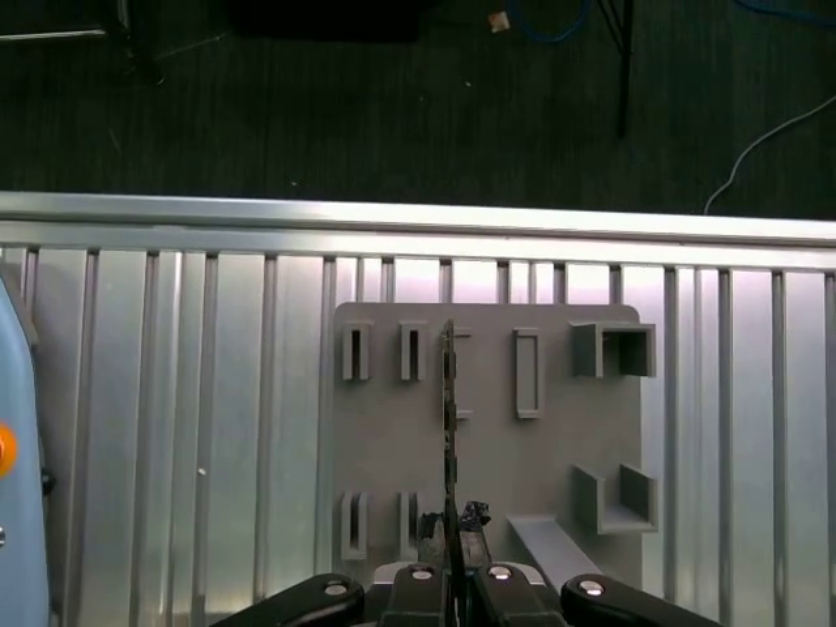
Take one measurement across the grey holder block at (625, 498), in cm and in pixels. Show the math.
Physical size ≈ 5.2 cm
Edges: (573, 501), (658, 497)
Apparent size = √((658 − 573)² + (501 − 497)²) = 85 px
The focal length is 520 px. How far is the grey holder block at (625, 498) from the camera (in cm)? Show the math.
Distance = focal length × physical size / apparent size = 520 × 5.2 / 85 = 31.8 cm
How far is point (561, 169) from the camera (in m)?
1.19
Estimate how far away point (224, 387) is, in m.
0.34
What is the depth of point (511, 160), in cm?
118.4
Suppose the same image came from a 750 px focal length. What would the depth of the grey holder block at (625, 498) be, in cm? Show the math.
Distance = focal length × physical size / apparent size = 750 × 5.2 / 85 = 45.9 cm
